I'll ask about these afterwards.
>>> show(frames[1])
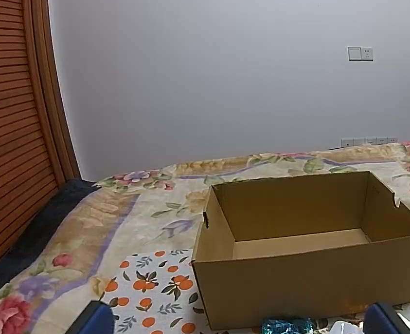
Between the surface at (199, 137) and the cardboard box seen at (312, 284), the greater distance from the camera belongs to the surface at (199, 137).
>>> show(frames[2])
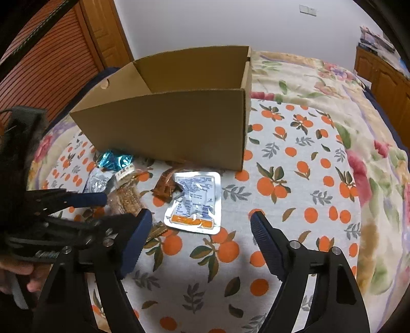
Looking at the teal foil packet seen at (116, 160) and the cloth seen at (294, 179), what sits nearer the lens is the cloth.
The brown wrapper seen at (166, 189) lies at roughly 20.5 centimeters from the camera.
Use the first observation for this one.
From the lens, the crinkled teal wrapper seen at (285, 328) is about 33.2 centimeters away.
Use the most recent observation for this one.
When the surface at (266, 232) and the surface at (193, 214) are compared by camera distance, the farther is the surface at (193, 214).
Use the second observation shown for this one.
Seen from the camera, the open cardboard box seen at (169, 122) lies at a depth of 17.4 centimeters.
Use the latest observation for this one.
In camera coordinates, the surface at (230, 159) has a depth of 20.2 centimeters.
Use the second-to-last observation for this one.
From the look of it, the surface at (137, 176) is 111.8 centimeters from the camera.
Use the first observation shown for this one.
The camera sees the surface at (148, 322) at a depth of 40.4 centimeters.
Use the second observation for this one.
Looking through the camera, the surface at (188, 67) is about 32.1 centimeters away.
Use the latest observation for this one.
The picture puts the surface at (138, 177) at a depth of 24.5 centimeters.
